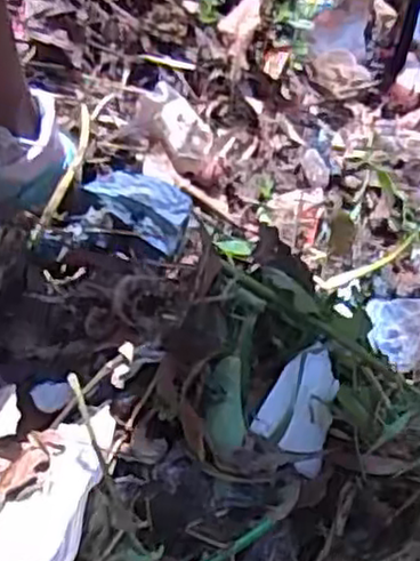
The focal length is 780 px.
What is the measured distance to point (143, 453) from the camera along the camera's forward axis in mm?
585

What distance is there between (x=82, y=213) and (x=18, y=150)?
8.8 cm

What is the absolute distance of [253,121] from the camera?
102.1cm

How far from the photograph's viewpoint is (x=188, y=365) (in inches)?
24.52

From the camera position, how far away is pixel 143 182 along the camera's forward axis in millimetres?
782

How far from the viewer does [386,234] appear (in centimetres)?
100.7

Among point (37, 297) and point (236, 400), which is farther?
point (37, 297)

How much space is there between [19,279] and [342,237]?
0.401 metres

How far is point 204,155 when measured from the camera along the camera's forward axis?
0.915 meters

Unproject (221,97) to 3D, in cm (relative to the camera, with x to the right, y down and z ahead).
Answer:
(1.5, -22.3, 100.7)

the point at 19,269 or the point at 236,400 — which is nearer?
the point at 236,400

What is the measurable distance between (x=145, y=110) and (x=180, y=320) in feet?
1.126

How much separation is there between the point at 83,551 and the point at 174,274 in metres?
0.336

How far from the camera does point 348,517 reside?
0.630 m

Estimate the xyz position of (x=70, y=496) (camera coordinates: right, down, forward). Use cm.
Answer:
(-9.7, 15.1, 53.5)

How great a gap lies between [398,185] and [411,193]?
0.020 meters

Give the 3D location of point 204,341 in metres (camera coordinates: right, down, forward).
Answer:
(-0.004, 0.050, 0.626)

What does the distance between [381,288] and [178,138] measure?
0.990ft

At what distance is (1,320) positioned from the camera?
2.323ft

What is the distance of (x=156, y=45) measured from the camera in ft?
3.247
